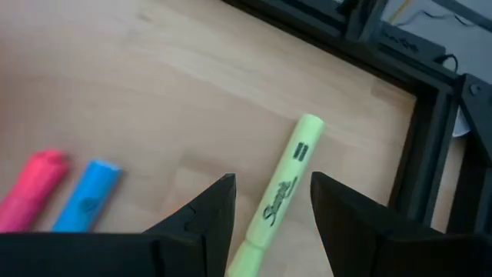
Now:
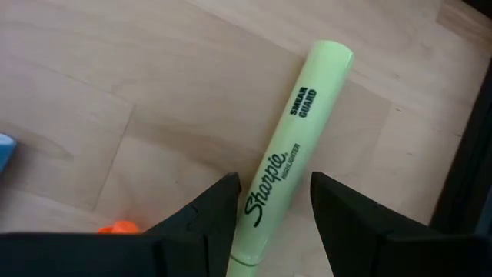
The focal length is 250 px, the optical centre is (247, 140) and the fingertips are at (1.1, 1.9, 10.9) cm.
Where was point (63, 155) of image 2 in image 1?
[144, 177]
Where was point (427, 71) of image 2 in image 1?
[370, 125]
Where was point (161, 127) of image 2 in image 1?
[202, 161]
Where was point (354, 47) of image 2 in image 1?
[322, 113]
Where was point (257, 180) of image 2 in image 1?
[269, 197]
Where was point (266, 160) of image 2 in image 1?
[275, 185]
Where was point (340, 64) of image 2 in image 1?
[317, 128]
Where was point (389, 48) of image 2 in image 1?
[343, 112]
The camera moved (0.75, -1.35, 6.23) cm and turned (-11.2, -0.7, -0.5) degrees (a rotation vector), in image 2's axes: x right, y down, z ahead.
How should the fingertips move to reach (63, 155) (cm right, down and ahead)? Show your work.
Same point in image 1: (144, 177)
Lens distortion: small
With the camera's turn undone = (144, 177) rotated by (11.2, 0.7, 0.5) degrees = (148, 127)
Disparity in x = 148 - 63 = 85 px
Pixels from centre = 148 - 247 = -99 px
Depth = (focal length * move right - pixels from centre * move ahead) / disparity = (250 * 0.75 - (-99) * 6.23) / 85 = (187.5 - (-616.77)) / 85 = 804.27 / 85 = 9.5 cm
Right of the camera = (x - centre x) * depth / focal length = (63 - 247) * 9.5 / 250 = -7.0 cm
Down from the camera = (y - centre y) * depth / focal length = (155 - 140) * 9.5 / 250 = 0.6 cm
Offset = (right, down, depth) - fingertips = (-7.0, 0.6, 9.5) - (1.1, 1.9, 10.9) = (-8.1, -1.3, -1.4) cm
Would closing now pinch that exact spot? no
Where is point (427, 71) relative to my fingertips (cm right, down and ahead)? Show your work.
Same point in image 1: (370, 125)
Lens distortion: small
With the camera's turn undone = (370, 125) rotated by (11.2, 0.7, 0.5) degrees = (378, 76)
Disparity in x = 378 - 427 = -49 px
Pixels from centre = 378 - 247 = 131 px
Depth = (focal length * move right - pixels from centre * move ahead) / disparity = (250 * 0.75 - 131 * 6.23) / (-49) = (187.5 - 816.13) / (-49) = -628.63 / (-49) = 12.8 cm
Right of the camera ~ 9.4 cm
Down from the camera ~ -3.6 cm
Offset = (right, down, depth) - fingertips = (9.4, -3.6, 12.8) - (1.1, 1.9, 10.9) = (8.3, -5.5, 1.9) cm
Would closing now pinch that exact spot? no
